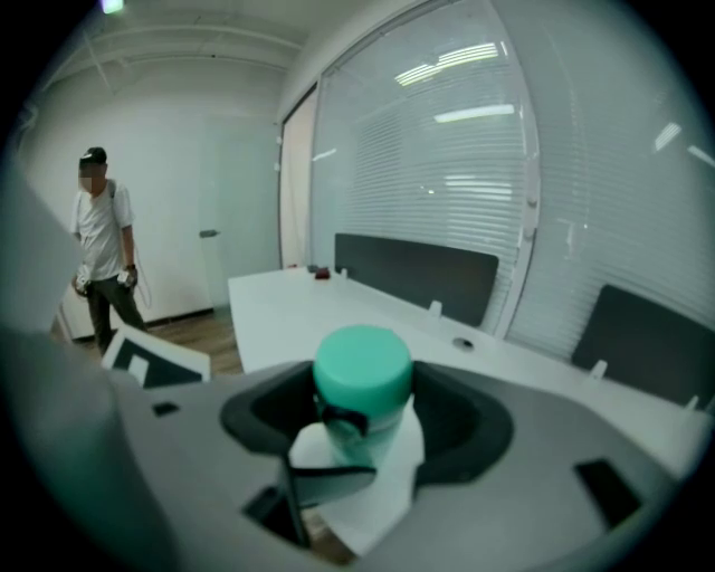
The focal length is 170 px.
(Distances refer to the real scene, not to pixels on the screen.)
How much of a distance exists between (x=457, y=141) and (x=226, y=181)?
217.7 centimetres

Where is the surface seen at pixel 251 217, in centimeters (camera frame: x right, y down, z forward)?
(-128.4, -76.1, 169.9)

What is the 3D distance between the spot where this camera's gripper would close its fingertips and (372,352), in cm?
2.7

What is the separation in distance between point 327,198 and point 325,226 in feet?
0.605

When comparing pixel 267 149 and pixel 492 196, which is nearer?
pixel 492 196

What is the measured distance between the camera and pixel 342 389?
0.233 ft

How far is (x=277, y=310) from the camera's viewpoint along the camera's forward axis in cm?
57.5

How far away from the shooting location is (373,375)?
0.075 metres

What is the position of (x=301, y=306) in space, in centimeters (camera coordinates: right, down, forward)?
(-22.8, 9.4, 61.2)

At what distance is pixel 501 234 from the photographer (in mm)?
407

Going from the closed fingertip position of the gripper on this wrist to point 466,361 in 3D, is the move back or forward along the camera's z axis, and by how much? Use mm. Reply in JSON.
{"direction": "forward", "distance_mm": 259}

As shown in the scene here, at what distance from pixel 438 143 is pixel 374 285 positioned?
0.644 meters

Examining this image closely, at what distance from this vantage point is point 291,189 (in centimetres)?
206.4

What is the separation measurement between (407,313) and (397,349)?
0.538 meters

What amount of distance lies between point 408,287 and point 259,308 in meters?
0.583

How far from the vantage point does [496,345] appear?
16.24 inches

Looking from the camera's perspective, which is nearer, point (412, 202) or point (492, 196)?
point (492, 196)

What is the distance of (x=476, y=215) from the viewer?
0.451 m

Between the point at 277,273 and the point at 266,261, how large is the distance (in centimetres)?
116.7

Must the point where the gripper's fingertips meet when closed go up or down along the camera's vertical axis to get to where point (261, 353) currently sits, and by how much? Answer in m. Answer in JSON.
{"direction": "down", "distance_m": 0.126}

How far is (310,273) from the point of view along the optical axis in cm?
104.1

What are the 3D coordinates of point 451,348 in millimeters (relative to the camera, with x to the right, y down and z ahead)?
(253, 185, 417)

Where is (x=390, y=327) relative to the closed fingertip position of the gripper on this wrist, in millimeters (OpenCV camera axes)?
(99, 92, 404)

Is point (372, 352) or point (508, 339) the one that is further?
point (508, 339)

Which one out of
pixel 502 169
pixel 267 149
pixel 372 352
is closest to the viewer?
pixel 372 352

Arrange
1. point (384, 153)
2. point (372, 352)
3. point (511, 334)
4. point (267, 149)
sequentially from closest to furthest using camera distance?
point (372, 352) → point (511, 334) → point (384, 153) → point (267, 149)

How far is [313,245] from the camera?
125.5 centimetres
